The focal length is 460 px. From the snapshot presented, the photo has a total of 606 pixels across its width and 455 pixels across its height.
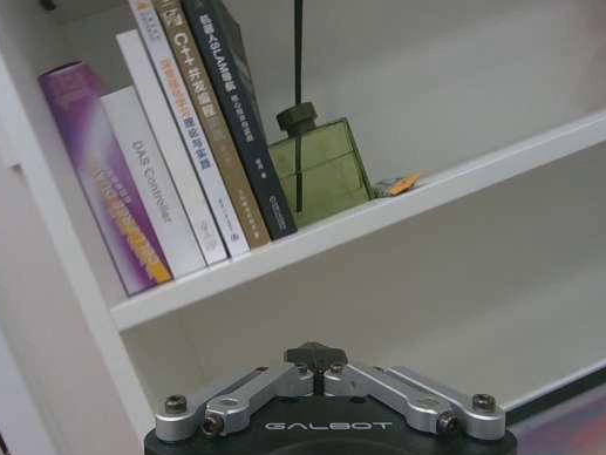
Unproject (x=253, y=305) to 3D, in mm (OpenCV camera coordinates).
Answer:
(-64, 101, 591)

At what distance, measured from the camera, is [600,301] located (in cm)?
65.4

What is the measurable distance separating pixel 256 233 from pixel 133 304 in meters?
0.12

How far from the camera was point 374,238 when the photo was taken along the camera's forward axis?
1.999 ft

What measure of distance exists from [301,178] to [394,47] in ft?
0.85

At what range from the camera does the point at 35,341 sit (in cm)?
56.8

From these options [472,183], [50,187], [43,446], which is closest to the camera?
[50,187]

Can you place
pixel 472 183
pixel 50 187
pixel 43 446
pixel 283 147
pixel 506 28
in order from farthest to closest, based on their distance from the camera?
pixel 506 28
pixel 43 446
pixel 283 147
pixel 472 183
pixel 50 187

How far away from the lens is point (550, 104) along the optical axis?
25.29 inches

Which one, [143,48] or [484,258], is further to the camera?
[484,258]

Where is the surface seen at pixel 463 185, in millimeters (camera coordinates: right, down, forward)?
(129, -33, 376)

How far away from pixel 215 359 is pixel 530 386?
43.8cm

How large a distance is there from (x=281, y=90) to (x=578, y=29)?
41.4cm

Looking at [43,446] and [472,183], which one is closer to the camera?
[472,183]

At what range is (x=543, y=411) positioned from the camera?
27.2 centimetres

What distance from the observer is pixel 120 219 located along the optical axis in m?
0.40

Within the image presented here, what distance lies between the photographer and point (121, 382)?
340 mm

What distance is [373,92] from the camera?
61.0 cm

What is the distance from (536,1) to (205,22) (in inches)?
18.83

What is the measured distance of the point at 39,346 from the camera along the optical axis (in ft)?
1.86

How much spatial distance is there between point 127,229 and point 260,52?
31.1 centimetres

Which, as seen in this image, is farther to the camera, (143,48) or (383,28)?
(383,28)

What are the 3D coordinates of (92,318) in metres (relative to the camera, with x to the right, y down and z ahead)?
(-0.158, 0.068, 0.337)
